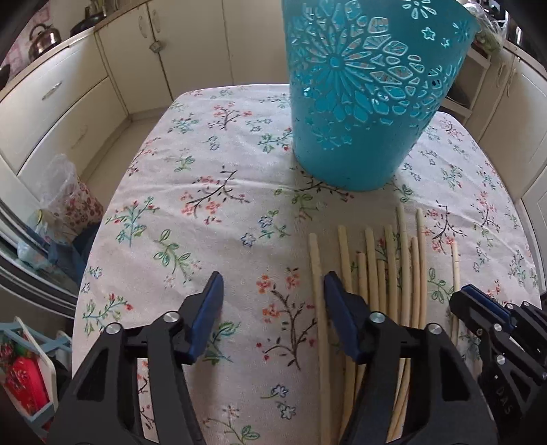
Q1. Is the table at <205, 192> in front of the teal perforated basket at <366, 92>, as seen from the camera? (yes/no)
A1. no

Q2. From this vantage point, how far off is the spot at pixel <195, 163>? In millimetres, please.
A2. 177

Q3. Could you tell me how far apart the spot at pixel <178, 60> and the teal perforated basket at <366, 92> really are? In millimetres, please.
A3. 1077

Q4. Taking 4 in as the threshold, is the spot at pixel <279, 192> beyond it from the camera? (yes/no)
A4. yes

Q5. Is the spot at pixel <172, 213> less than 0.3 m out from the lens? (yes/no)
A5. yes

